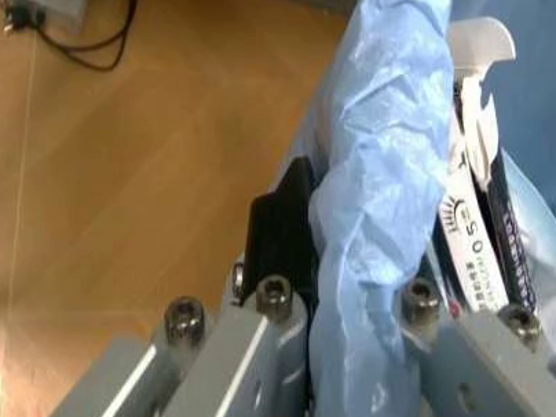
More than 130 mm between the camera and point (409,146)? Nope
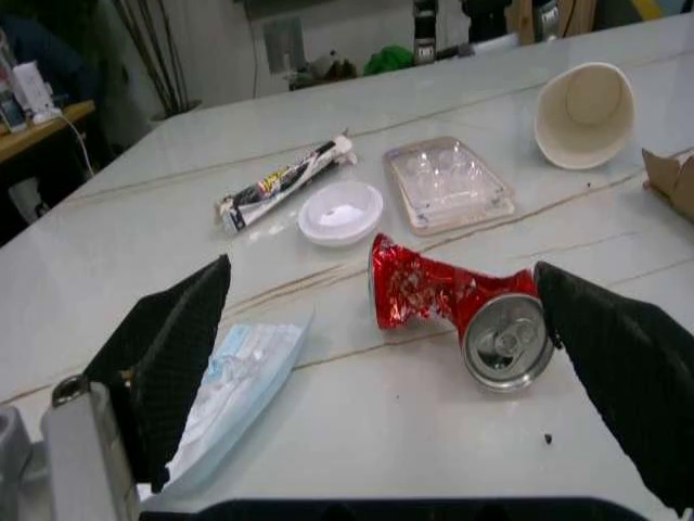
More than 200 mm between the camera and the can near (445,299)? Yep
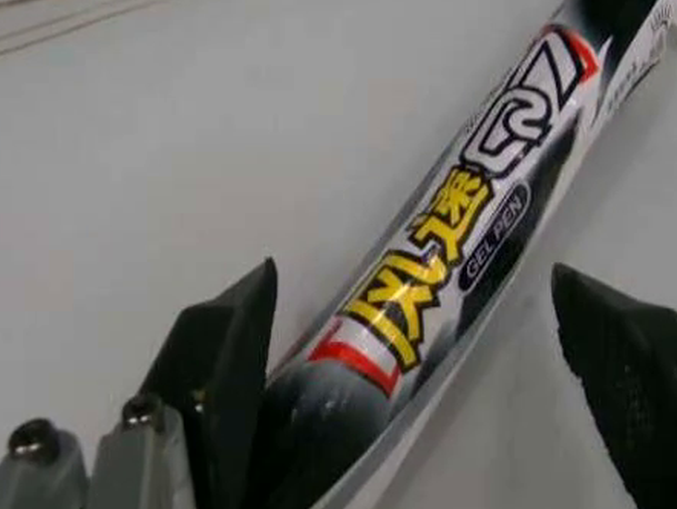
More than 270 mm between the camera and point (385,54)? Nope
